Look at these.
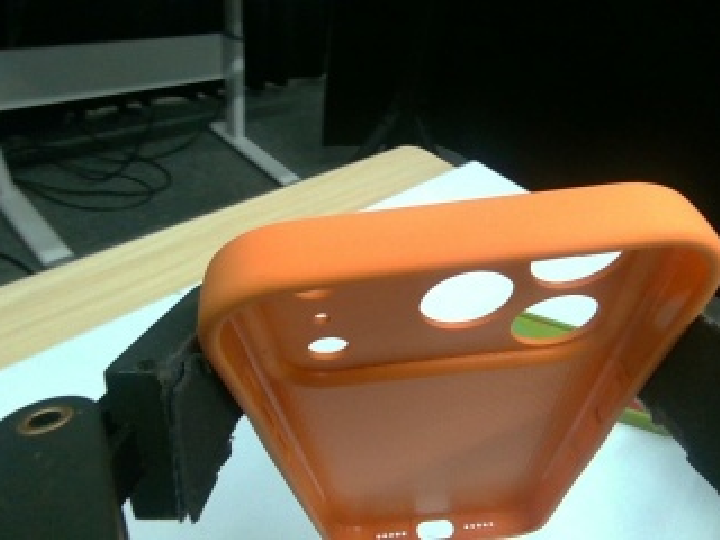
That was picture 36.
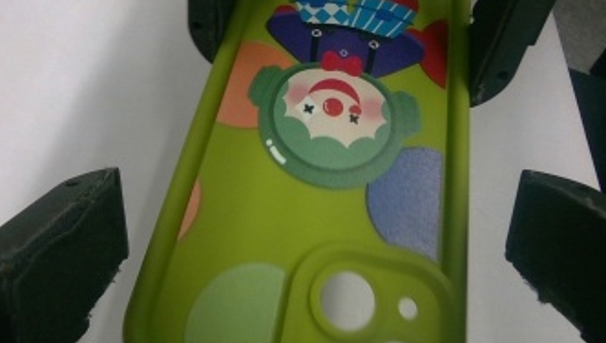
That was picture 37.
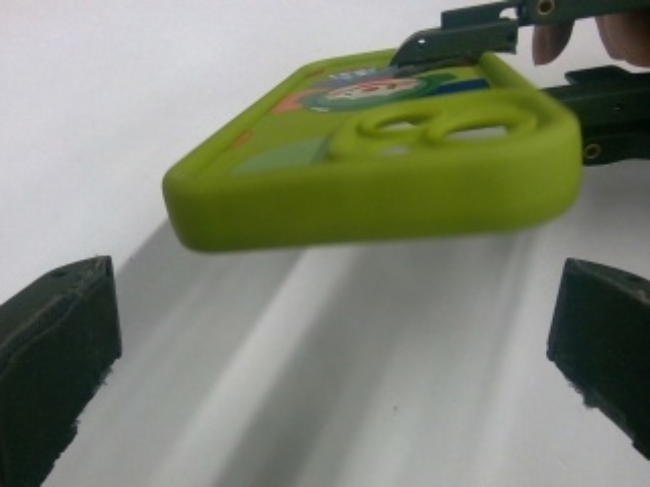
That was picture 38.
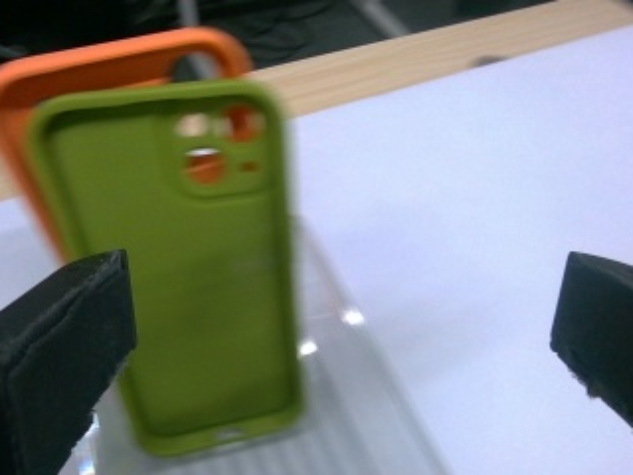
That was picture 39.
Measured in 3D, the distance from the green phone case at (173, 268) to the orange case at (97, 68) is 2.6 inches.
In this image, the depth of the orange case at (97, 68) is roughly 4.5 inches.
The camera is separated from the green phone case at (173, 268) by 5.7 inches.
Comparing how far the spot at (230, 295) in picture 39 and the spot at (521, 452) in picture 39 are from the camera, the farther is the spot at (521, 452) in picture 39.
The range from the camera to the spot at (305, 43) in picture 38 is 11.1 inches.
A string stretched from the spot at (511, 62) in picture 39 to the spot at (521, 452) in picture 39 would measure 13.1 inches.
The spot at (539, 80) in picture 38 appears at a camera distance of 12.1 inches.
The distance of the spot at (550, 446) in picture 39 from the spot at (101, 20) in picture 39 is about 54.2 inches.
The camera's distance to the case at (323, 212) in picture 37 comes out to 3.4 inches.
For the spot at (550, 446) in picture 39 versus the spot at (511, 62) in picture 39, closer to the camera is the spot at (550, 446) in picture 39.
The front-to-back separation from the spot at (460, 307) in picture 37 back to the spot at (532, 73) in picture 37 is 5.7 inches.
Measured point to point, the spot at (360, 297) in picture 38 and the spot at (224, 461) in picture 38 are 3.3 inches apart.
